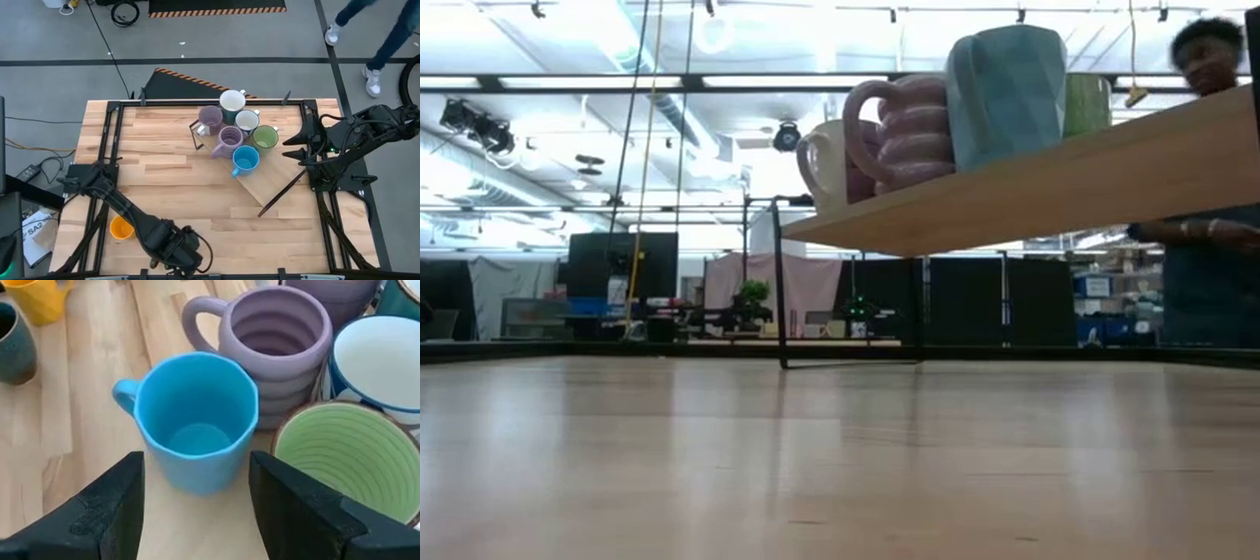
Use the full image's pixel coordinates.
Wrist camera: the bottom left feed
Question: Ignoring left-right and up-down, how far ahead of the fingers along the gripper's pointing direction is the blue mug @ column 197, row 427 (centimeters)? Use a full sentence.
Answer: The axial distance from the jaws to the blue mug @ column 197, row 427 is 20.8 cm.

